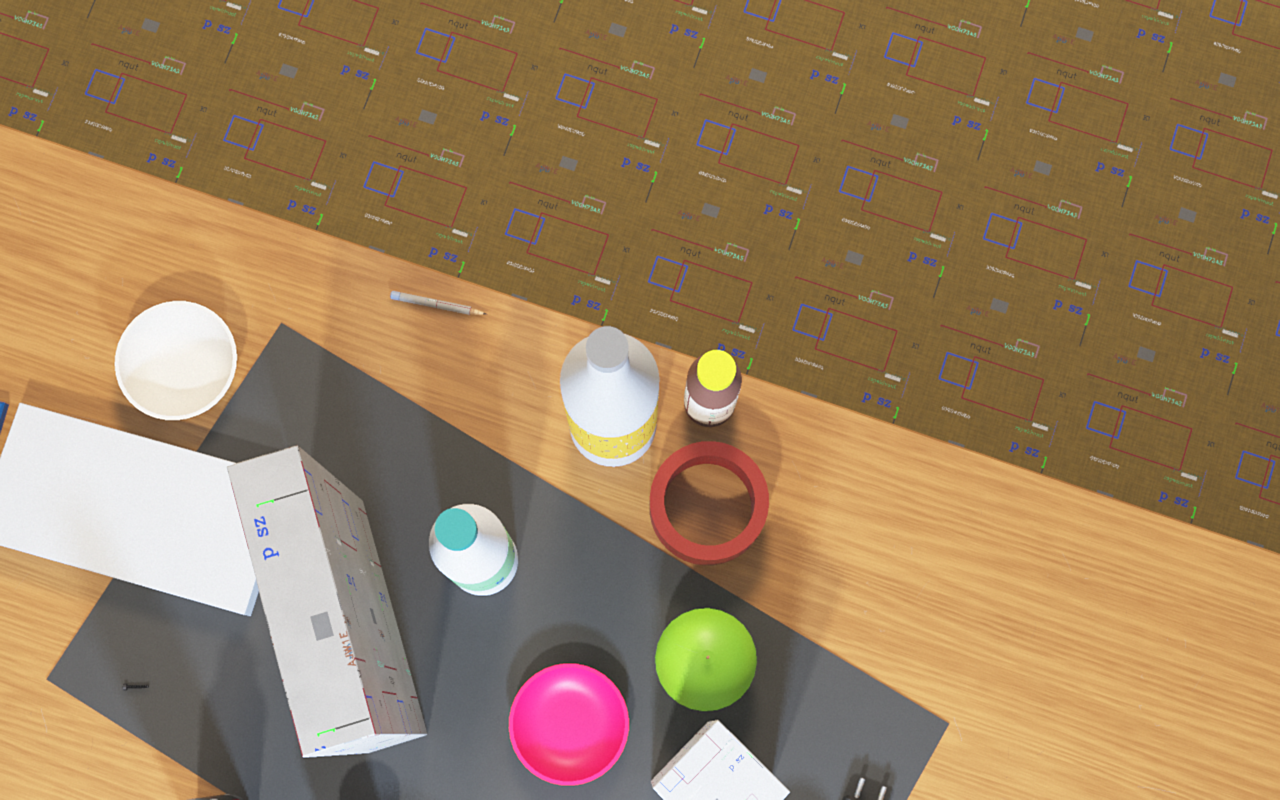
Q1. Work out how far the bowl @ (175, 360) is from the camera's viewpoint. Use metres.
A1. 1.52 m

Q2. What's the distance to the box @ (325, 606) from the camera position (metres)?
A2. 1.19 m

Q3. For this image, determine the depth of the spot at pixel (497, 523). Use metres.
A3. 1.35 m

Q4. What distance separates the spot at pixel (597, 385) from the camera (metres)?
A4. 1.28 m

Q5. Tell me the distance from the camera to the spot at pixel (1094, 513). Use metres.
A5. 1.50 m

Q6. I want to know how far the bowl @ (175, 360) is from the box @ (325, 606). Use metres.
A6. 0.42 m

